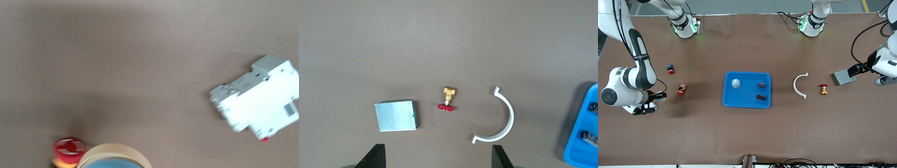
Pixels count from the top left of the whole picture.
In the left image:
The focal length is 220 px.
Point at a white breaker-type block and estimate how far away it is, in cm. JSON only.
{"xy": [258, 104], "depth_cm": 22.3}
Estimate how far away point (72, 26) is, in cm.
23.3
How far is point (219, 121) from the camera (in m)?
0.269
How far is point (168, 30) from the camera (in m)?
0.231
